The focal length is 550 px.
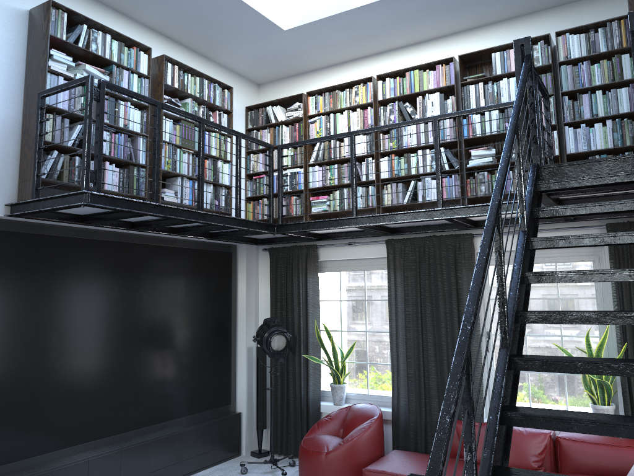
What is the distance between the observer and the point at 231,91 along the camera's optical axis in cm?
622

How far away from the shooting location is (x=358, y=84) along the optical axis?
243 inches

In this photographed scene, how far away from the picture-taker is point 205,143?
576cm

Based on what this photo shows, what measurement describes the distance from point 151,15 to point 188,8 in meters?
0.41

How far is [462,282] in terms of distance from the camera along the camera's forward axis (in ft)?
17.8

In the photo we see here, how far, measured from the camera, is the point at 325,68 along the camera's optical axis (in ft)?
21.8

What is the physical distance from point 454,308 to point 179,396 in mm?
2941

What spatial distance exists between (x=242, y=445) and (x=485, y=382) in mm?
2875

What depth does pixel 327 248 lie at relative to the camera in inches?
249

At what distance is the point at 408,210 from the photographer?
5.86 m

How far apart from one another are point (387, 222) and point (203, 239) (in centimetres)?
218

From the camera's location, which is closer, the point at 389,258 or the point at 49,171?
the point at 49,171

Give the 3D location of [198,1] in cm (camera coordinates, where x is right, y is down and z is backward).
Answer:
(-111, -200, -512)

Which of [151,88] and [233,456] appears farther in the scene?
[233,456]

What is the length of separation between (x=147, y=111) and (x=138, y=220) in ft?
3.36

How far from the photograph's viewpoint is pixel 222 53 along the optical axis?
20.4 feet

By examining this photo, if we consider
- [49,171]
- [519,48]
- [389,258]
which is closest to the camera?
[519,48]

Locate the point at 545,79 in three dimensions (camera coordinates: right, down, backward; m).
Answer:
(2.10, -1.25, -5.03)

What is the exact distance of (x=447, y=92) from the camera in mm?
5653

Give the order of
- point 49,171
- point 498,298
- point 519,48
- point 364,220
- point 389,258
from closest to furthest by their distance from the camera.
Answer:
1. point 498,298
2. point 519,48
3. point 49,171
4. point 364,220
5. point 389,258

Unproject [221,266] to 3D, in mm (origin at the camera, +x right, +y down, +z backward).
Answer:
(-1111, 586, -6413)

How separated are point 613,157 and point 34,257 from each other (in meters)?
4.24
